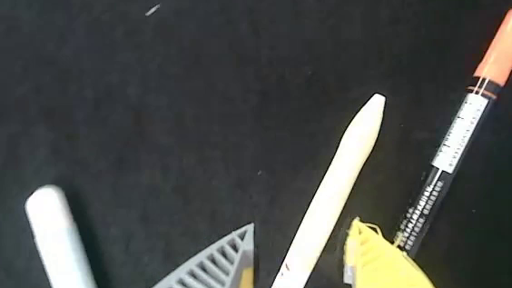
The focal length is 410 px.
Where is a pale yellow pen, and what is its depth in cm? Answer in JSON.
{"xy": [336, 183], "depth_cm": 14.5}
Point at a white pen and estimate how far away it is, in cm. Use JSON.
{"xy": [59, 260], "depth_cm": 14.9}
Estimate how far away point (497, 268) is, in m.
0.159
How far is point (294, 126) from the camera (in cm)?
14.8
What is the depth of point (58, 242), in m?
0.148
